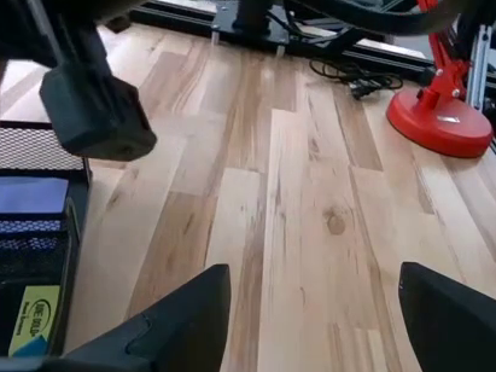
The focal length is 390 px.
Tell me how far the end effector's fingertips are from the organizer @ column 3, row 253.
23.5 cm
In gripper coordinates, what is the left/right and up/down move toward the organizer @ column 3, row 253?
19.1 cm left / 5.2 cm down
